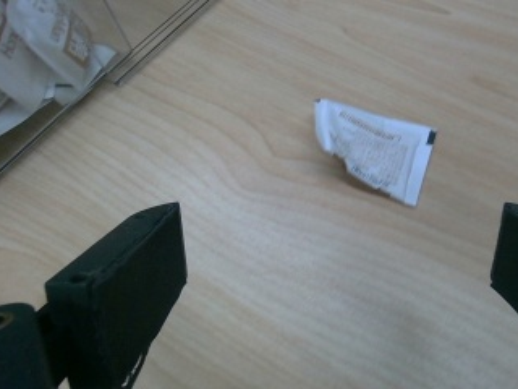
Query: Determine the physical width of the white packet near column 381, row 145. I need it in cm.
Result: 5.8 cm
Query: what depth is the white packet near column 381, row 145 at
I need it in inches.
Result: 7.2 in
